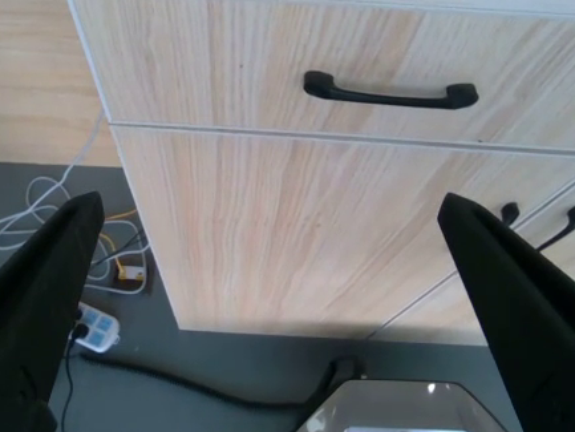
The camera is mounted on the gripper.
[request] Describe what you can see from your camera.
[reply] You are looking down at a light wood-grain cabinet with black handles, standing on a dark grey floor. Tangled cables and a white and blue power strip lie on the floor to its left, and a thick black cable runs along the floor in front of it. Your two dark gripper fingers show at the left and right, with a shiny grey object at the bottom edge.
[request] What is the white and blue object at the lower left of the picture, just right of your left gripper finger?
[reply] A power strip
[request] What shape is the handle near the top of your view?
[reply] A long, slim bar with wider ends
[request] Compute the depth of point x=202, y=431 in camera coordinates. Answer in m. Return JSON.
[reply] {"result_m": 0.912}
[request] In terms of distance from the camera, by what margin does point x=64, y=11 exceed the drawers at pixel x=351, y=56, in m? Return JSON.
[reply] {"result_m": 0.457}
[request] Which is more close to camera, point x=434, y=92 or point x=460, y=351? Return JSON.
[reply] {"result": "point x=434, y=92"}
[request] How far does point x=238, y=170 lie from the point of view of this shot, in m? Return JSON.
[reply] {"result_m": 0.407}
